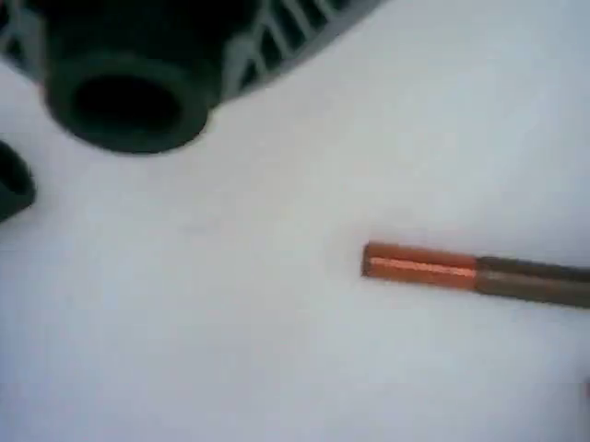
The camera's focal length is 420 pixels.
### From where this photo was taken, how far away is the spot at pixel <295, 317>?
roughly 22.3 cm

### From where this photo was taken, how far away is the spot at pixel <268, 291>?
roughly 23.0 cm

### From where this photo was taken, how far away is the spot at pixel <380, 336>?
roughly 22.0 cm

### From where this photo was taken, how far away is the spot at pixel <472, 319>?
roughly 22.4 cm

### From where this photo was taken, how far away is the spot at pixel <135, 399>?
roughly 20.3 cm

